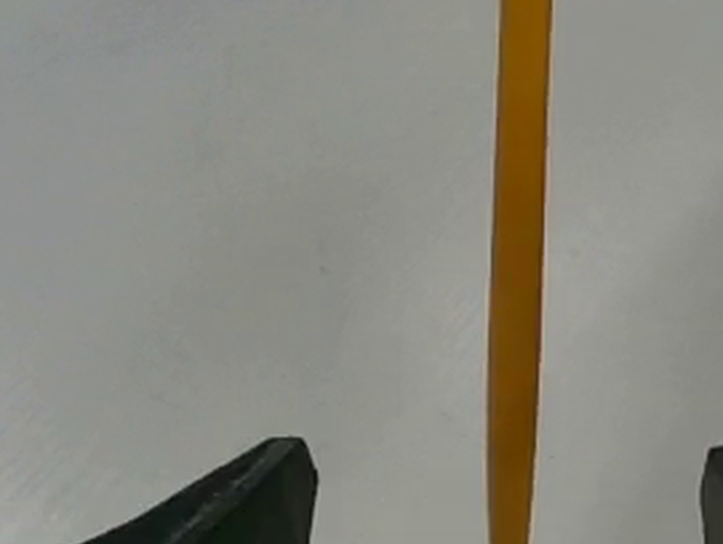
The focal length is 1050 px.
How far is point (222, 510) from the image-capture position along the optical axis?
0.384ft

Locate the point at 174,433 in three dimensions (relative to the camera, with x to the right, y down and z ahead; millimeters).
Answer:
(-61, 54, 359)

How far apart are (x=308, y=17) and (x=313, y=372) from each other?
138 mm

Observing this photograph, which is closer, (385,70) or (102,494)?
(102,494)

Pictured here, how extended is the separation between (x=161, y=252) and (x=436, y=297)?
9.6cm

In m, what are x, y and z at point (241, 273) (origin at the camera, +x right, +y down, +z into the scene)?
(-0.040, 0.001, 0.378)

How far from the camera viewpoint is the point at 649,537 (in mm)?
357

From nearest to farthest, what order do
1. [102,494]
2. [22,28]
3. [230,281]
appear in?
1. [102,494]
2. [230,281]
3. [22,28]

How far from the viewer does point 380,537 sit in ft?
1.154

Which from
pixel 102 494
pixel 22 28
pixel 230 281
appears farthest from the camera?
pixel 22 28

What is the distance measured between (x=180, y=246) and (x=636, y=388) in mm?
170

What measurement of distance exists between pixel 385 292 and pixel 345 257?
0.019 metres

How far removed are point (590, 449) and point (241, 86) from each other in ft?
0.603

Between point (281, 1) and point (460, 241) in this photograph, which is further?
point (281, 1)

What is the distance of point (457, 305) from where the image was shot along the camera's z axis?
1.245 feet

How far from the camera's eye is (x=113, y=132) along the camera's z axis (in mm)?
391

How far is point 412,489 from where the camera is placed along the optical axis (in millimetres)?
357

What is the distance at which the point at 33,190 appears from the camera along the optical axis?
0.382 meters

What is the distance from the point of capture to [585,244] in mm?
391

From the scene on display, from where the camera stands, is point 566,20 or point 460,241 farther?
point 566,20

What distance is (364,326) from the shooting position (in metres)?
0.374

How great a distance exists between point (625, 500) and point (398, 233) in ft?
0.417

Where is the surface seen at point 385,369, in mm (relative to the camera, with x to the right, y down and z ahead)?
(9, 34, 370)
